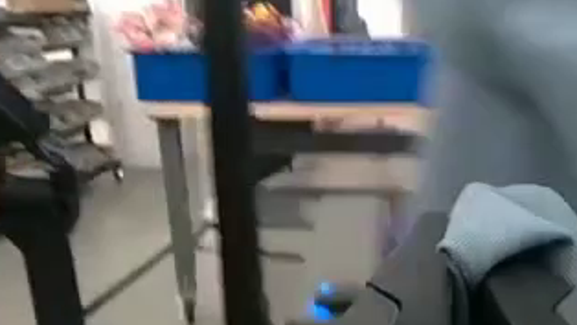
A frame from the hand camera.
Along the viewing direction, how far away is the spot at pixel 228,175, in m? Round it. Leave out the unit. 0.58
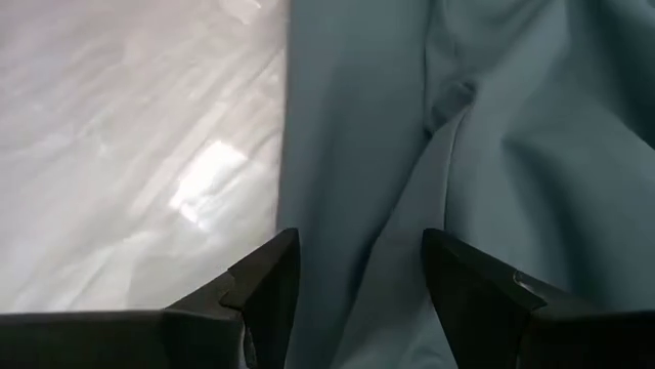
Along the viewing direction, how far away is the spot at pixel 88,50, in m? Round it. Leave out the unit. 0.13
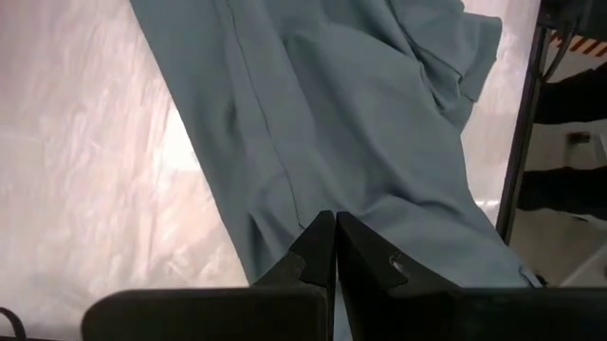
Along the viewing direction, how far away is the spot at pixel 134,218, in m? Round it. Leave out the unit. 0.27
